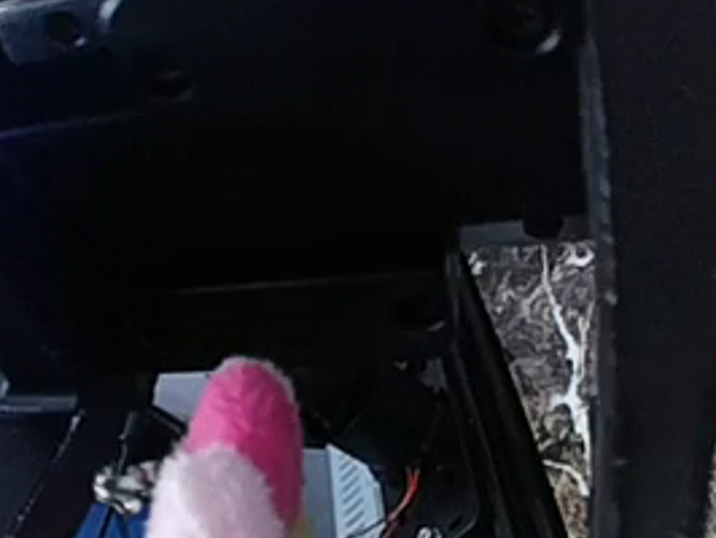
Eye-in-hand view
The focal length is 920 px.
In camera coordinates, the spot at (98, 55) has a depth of 11 cm.
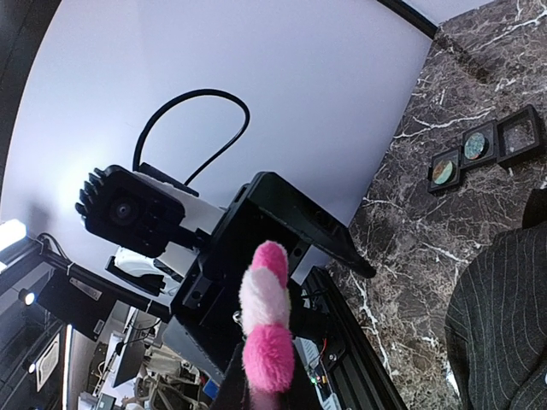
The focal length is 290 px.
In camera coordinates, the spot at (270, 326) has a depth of 7 cm.
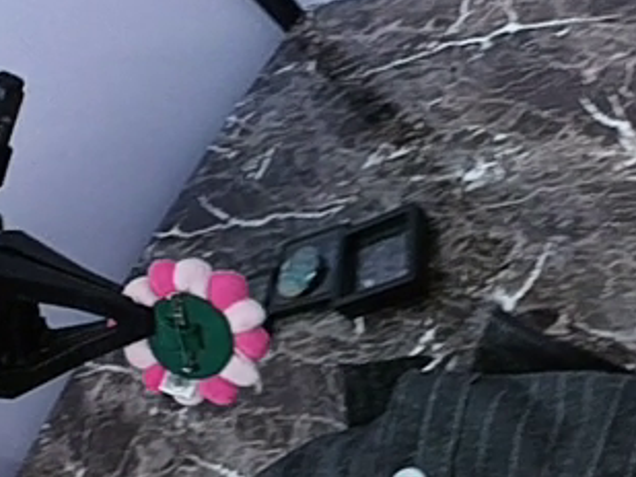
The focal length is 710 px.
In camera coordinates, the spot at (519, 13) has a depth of 58 cm.
